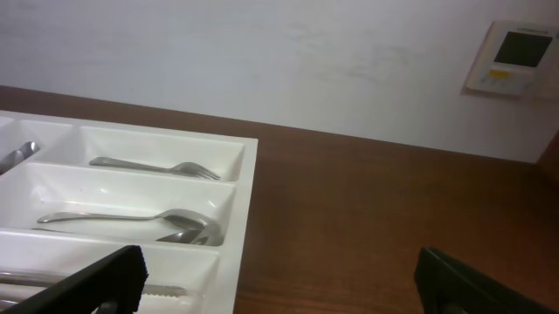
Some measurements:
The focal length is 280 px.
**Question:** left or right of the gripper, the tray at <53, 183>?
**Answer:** Relative to the end effector, the tray at <53, 183> falls on the left.

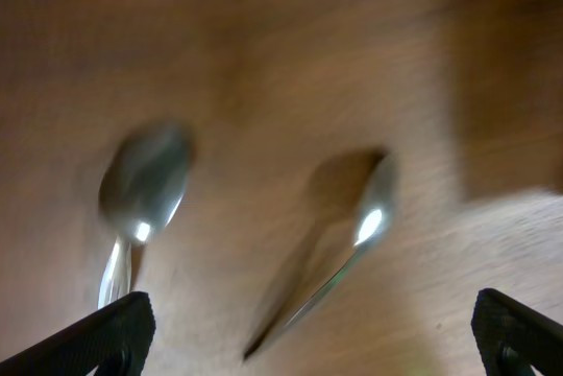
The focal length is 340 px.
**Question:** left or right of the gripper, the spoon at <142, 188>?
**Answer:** Relative to the end effector, the spoon at <142, 188> falls on the left.

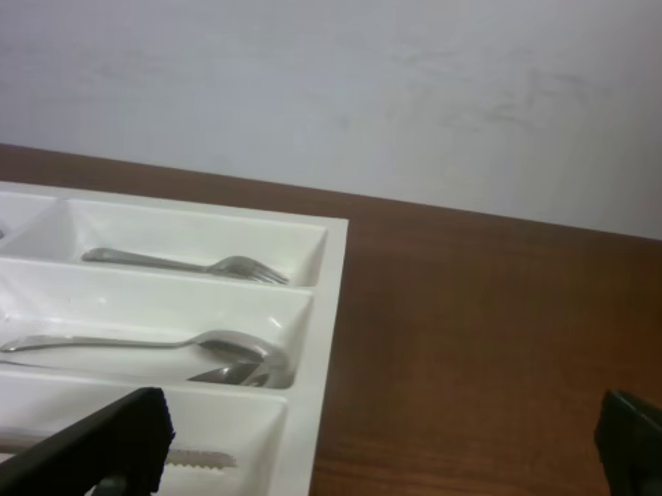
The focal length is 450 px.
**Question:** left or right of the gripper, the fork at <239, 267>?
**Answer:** Relative to the end effector, the fork at <239, 267> falls on the left.

